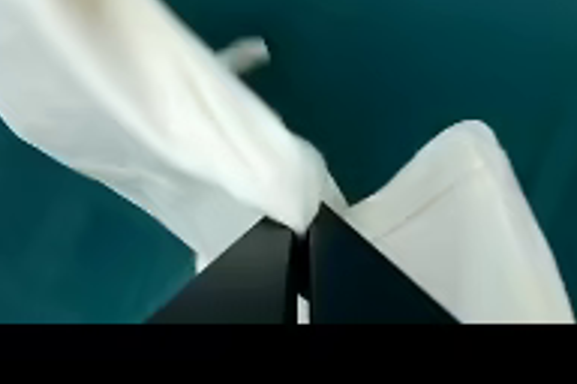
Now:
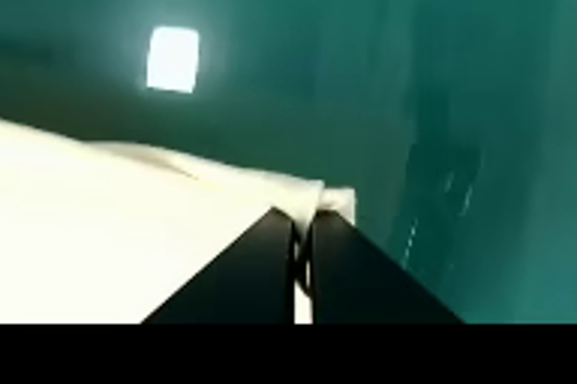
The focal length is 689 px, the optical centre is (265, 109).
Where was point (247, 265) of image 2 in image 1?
on the gripper
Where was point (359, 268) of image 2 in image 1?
on the gripper
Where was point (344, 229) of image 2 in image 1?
on the gripper
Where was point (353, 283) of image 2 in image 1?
on the gripper
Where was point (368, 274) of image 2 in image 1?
on the gripper
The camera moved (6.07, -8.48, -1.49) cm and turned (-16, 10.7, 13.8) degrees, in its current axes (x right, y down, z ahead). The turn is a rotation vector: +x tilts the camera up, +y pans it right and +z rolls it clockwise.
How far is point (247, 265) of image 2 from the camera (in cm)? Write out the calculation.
In image 1: it moves with the camera, so can't triangulate
Depth by eye ≈ 12.5 cm
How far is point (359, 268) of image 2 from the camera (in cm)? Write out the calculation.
In image 1: it moves with the camera, so can't triangulate
Depth by eye ≈ 12.3 cm
